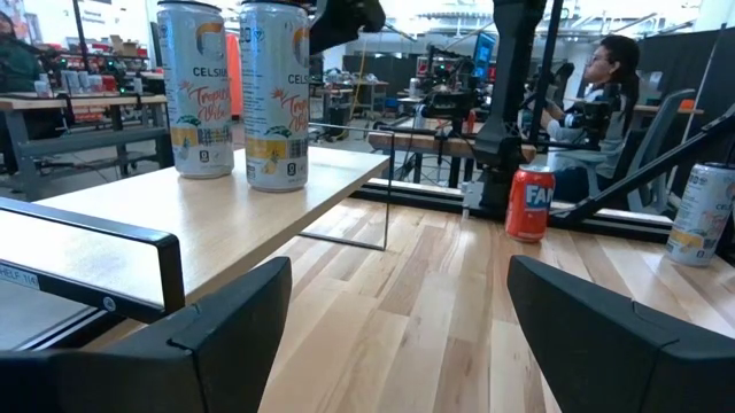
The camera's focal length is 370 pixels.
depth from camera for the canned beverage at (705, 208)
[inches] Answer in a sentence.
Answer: Measured from the camera, the canned beverage at (705, 208) is 20.9 inches away.
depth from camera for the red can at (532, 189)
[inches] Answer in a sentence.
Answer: Measured from the camera, the red can at (532, 189) is 24.1 inches away.
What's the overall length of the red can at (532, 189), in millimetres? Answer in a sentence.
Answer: Physically, the red can at (532, 189) is about 126 millimetres in length.
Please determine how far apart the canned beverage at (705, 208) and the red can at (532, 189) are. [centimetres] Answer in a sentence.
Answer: The Euclidean distance from the canned beverage at (705, 208) to the red can at (532, 189) measures 23.3 centimetres.
